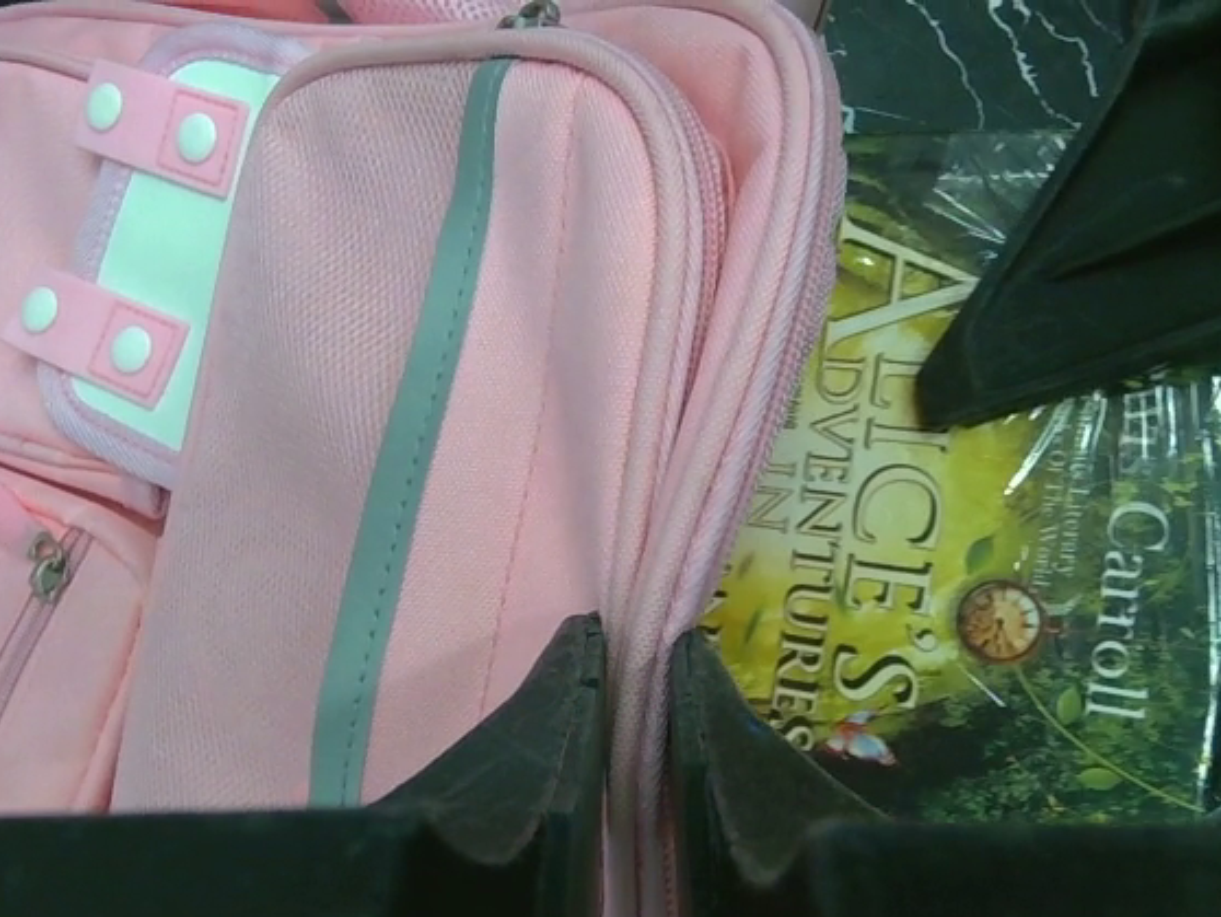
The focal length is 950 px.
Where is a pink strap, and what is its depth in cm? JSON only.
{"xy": [92, 333], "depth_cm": 24.9}
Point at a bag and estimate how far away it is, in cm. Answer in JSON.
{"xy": [272, 384], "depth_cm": 18.0}
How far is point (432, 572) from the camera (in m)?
0.169
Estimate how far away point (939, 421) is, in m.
0.198
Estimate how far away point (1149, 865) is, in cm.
3.3
